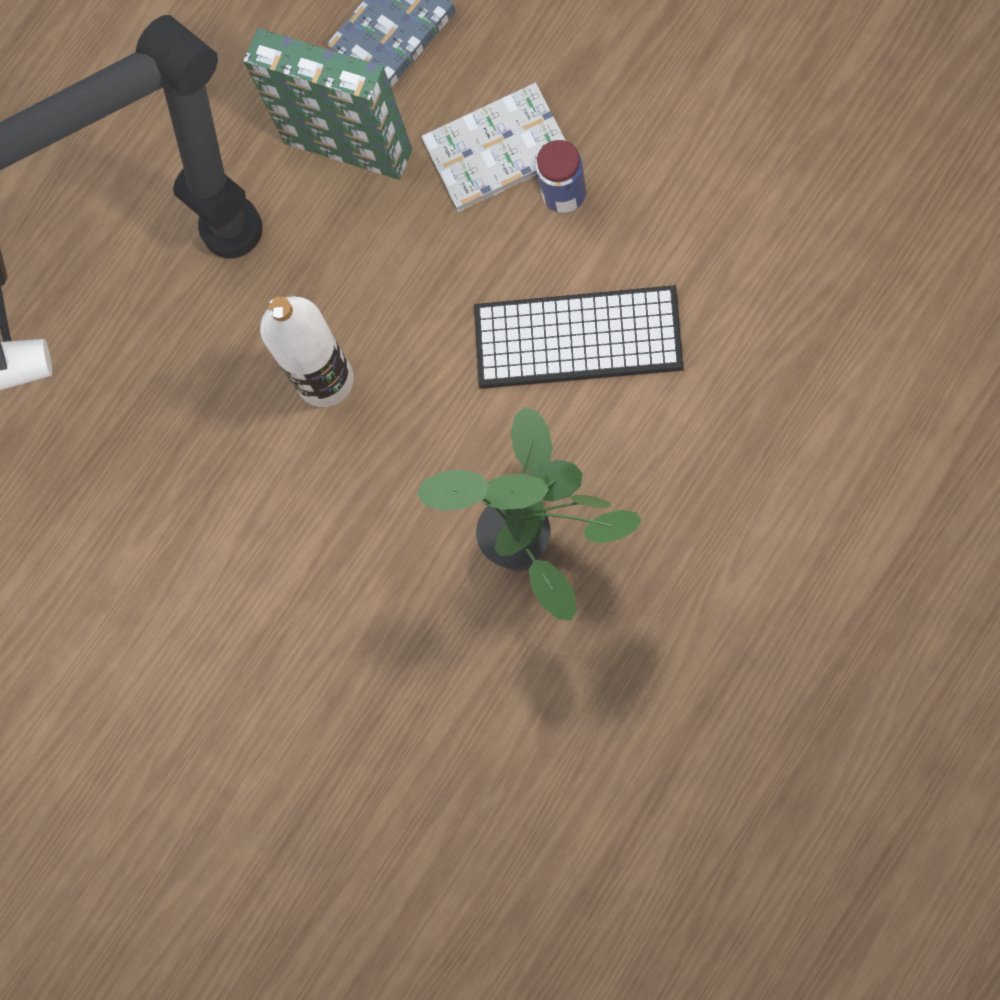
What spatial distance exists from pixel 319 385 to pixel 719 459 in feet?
1.925

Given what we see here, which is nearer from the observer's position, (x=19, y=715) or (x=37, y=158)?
(x=19, y=715)

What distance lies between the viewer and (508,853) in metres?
2.621

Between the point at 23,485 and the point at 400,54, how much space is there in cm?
87.4

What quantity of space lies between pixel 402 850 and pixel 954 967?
0.764 meters

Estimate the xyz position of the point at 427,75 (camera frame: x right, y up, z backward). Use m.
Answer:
(-0.113, 0.659, -2.932)

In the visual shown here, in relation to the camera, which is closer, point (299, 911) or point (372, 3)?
point (299, 911)

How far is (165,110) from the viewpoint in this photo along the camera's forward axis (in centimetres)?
296.4

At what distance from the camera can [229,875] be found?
8.709 ft

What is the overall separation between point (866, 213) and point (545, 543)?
2.309 ft

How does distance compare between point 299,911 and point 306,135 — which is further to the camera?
point 306,135

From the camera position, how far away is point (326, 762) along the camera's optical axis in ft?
8.793

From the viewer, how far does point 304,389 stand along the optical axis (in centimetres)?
273.6

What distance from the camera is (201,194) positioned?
106.93 inches

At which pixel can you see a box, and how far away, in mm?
[329,103], 2698 mm

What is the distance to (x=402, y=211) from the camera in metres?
2.879

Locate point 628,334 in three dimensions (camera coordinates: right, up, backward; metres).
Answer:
(0.189, 0.243, -2.774)

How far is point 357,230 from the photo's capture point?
287.9cm

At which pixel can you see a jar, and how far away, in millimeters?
(561, 176), 2731 millimeters
